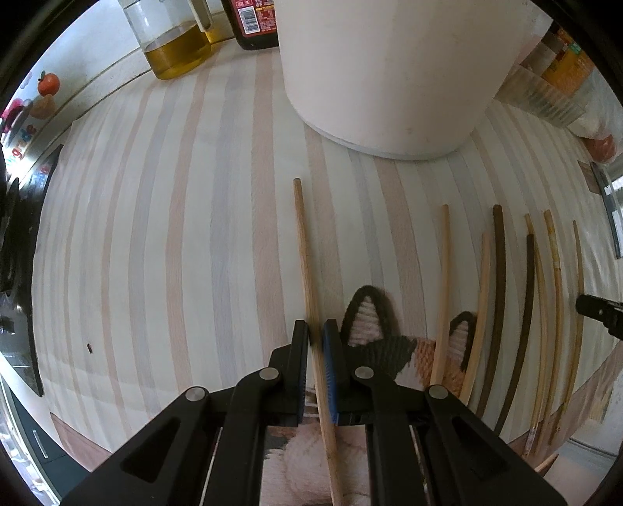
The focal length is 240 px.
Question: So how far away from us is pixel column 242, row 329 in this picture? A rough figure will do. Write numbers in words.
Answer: One hundred twenty-three millimetres.

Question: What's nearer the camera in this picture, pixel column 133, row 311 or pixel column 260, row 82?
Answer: Pixel column 133, row 311.

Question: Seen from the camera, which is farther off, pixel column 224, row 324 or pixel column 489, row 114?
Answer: Pixel column 489, row 114.

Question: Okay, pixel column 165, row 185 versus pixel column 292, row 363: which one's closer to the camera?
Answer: Pixel column 292, row 363.

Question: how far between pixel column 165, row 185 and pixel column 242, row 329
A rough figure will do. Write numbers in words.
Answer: One hundred fifteen millimetres.

